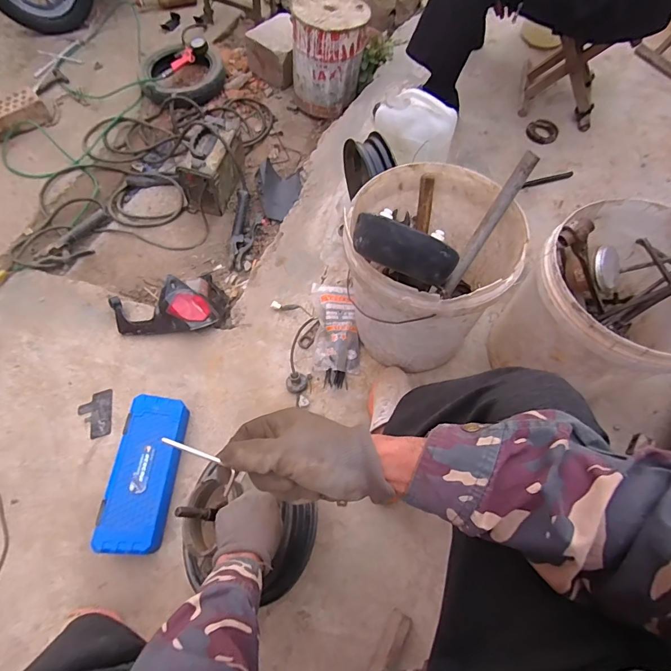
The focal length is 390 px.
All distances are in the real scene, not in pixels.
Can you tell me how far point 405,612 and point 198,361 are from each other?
71.0 centimetres

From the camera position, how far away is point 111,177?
143.7 cm

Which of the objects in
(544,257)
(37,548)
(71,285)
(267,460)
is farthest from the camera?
(71,285)

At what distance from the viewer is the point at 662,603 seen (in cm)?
26.9

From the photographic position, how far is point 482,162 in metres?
1.160

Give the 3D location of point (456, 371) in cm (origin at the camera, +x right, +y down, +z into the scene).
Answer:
(29.3, 8.6, 94.7)

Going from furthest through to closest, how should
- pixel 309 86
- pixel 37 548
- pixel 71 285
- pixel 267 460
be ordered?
pixel 309 86
pixel 71 285
pixel 37 548
pixel 267 460

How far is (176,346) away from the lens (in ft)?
3.358

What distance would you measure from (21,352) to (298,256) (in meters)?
0.793

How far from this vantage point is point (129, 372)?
1003 mm

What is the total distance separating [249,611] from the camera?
0.439 meters

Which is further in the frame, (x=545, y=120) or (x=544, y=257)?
(x=545, y=120)

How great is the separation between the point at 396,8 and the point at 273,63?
612mm

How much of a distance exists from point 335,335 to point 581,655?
2.225ft

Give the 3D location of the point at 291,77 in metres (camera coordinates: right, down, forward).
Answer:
(-0.180, -1.060, 1.615)

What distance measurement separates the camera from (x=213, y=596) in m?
0.432

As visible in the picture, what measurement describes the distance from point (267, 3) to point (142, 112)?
87.5 centimetres

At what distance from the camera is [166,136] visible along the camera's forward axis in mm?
1523

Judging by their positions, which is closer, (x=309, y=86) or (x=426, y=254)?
(x=426, y=254)

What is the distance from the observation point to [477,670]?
0.368 metres

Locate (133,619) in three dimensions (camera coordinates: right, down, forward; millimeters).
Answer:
(-385, 540, 747)

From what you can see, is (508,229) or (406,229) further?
(508,229)

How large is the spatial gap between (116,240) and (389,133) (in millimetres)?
952
